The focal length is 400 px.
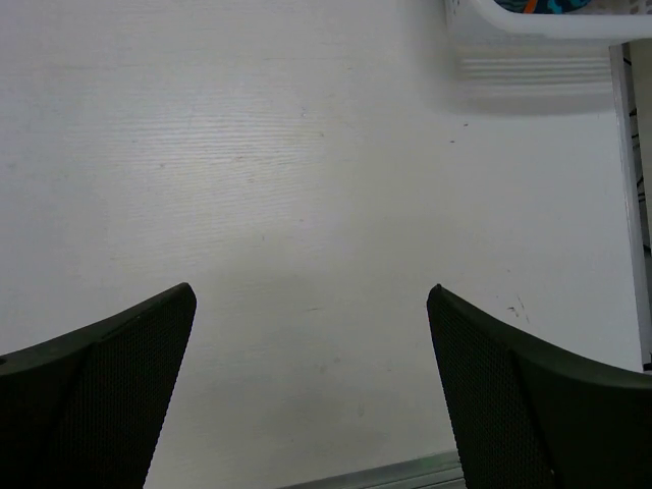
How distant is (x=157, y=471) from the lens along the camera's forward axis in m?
0.34

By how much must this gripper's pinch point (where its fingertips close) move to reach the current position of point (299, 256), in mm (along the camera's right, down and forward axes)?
(-18, -12, 207)

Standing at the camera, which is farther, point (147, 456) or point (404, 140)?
point (404, 140)

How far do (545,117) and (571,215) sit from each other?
102mm

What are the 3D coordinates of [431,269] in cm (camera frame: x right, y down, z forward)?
(9.9, 1.8, 37.8)

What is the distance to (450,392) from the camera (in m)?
0.12

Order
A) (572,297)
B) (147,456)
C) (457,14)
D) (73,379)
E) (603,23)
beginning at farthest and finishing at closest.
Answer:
1. (572,297)
2. (457,14)
3. (603,23)
4. (147,456)
5. (73,379)

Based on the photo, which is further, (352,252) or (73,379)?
(352,252)

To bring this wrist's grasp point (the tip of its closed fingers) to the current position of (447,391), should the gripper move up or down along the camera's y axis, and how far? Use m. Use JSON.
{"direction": "down", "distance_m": 0.029}

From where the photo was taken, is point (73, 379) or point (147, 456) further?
point (147, 456)

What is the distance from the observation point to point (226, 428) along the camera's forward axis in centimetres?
34.7

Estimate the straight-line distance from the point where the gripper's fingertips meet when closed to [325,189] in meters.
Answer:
0.22

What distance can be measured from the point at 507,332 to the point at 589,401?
0.04 meters

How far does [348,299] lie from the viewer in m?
0.36

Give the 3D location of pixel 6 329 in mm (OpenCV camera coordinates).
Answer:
(-258, 64, 318)

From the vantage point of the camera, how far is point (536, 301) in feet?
1.30

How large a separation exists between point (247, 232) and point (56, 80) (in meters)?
0.20

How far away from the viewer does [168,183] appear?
13.31 inches

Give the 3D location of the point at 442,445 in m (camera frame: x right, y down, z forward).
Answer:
(0.112, 0.188, 0.381)

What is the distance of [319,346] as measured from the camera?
0.36 m

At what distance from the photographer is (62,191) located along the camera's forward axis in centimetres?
32.5

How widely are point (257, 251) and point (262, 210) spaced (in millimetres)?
36

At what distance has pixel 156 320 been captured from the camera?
11.9cm

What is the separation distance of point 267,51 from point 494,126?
8.94 inches

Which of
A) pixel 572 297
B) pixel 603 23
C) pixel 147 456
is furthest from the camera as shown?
pixel 572 297

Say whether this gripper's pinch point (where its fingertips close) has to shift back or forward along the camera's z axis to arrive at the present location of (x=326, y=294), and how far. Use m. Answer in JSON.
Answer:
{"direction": "forward", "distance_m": 0.212}

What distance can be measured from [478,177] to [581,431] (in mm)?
355
